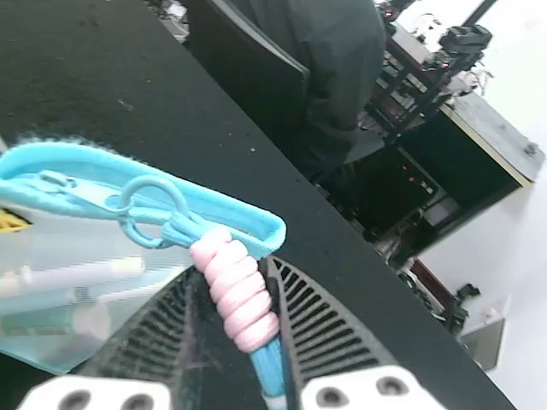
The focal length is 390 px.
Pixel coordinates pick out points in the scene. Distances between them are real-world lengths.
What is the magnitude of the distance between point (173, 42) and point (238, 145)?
231 millimetres

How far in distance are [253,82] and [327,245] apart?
1.371ft

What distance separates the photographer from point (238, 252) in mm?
124

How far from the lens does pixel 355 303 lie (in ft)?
1.559

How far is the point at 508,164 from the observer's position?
138.1 centimetres

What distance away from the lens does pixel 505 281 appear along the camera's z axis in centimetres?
161.2

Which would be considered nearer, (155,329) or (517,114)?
(155,329)

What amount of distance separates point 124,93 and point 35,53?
0.109m

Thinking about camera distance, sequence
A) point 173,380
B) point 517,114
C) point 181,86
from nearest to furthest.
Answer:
point 173,380, point 181,86, point 517,114

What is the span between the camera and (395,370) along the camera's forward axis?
0.080m

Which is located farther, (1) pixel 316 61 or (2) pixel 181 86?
(1) pixel 316 61

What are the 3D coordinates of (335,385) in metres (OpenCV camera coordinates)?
(0.013, 0.037, 0.077)

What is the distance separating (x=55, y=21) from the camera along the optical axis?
1.725 ft

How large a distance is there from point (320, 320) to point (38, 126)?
41.4cm

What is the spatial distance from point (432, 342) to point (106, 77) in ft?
1.779

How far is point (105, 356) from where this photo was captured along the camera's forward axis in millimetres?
82

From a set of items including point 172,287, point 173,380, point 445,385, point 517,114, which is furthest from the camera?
point 517,114

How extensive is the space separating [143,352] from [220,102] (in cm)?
54.8

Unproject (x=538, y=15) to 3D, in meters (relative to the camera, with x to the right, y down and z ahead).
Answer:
(1.069, -0.727, 1.521)

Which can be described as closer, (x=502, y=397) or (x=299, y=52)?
(x=502, y=397)

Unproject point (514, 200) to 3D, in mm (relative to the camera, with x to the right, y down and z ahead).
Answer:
(974, 3, 1547)

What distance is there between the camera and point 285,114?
81.1cm

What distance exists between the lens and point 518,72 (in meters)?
1.615
